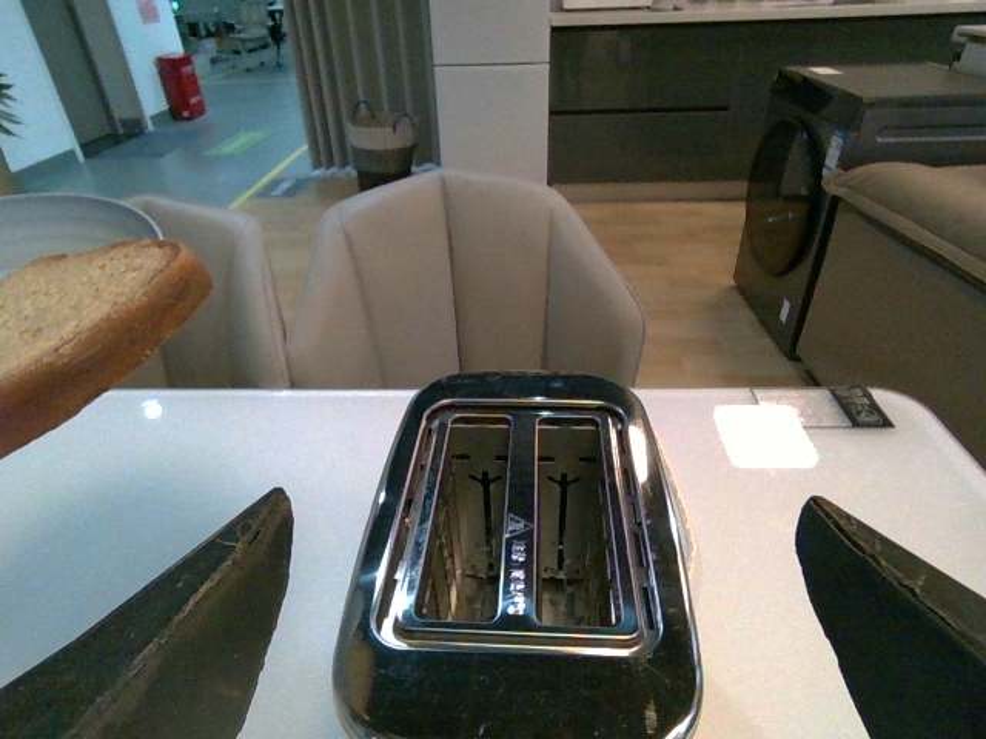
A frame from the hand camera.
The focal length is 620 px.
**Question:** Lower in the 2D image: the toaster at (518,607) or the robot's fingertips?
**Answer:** In the 2D image, the toaster at (518,607) appears lower than the robot's fingertips.

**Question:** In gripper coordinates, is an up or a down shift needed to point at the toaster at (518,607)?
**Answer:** It's down.

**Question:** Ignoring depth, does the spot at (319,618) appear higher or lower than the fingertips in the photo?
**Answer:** The spot at (319,618) is lower in the photo.

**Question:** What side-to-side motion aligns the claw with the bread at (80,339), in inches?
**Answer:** 5.6 inches to the left, more or less.

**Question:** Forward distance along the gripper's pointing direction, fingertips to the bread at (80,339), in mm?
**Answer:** Still 101 millimeters.

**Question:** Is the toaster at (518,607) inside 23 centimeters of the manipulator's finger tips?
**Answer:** yes

